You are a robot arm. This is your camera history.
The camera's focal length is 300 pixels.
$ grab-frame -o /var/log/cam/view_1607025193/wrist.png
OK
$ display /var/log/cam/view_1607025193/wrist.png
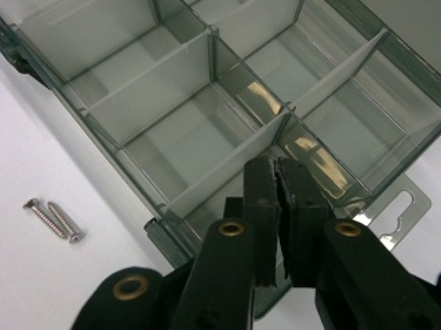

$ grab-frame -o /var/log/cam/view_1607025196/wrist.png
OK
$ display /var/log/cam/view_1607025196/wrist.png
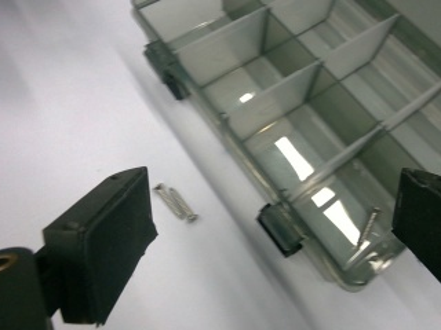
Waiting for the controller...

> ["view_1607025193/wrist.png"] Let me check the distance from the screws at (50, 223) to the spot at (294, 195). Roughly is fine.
Approx. 5 inches
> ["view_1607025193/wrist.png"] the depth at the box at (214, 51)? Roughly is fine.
Approx. 6 inches
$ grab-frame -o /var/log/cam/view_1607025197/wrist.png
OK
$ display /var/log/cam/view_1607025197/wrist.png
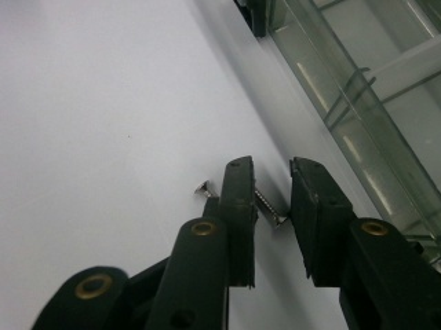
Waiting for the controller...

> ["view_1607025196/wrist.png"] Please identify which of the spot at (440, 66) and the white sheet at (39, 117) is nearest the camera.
The spot at (440, 66)
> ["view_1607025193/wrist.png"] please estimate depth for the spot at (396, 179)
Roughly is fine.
Approx. 5 inches
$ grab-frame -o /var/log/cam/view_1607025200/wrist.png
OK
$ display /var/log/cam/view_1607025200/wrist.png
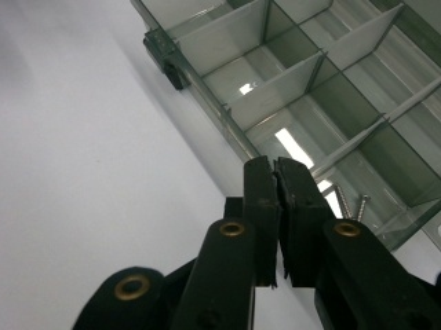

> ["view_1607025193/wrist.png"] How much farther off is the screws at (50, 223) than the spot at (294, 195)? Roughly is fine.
Approx. 3 inches
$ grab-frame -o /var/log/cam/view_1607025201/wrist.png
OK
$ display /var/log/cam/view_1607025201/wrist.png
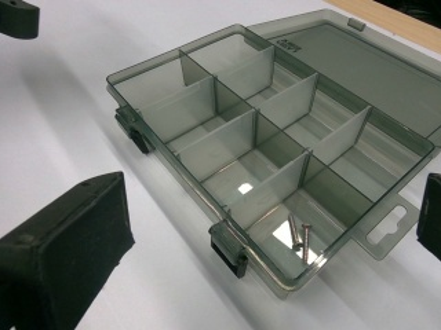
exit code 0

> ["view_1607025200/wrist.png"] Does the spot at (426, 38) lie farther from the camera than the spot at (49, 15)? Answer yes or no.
No
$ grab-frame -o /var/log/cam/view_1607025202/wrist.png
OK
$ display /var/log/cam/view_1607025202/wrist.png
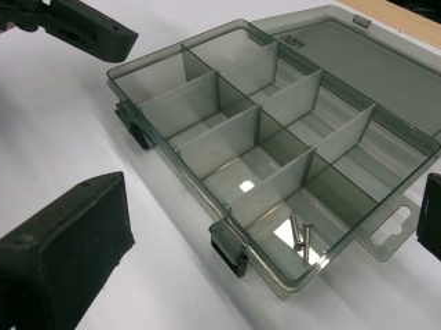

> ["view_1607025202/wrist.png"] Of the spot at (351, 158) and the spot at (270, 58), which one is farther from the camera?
The spot at (270, 58)
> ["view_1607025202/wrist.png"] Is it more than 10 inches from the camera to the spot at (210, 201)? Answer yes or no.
No
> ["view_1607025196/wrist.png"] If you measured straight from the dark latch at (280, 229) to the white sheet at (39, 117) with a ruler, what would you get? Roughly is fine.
Approx. 7 inches
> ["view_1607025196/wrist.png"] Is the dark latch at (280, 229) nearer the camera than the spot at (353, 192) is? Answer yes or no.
Yes
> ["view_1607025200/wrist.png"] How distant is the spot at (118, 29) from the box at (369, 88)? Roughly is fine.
Approx. 7 inches
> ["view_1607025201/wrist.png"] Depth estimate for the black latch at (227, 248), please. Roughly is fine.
Approx. 6 inches
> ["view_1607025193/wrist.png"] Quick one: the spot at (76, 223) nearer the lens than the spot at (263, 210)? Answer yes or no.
No
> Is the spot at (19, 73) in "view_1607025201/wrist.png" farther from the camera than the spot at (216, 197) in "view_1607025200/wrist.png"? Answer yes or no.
Yes
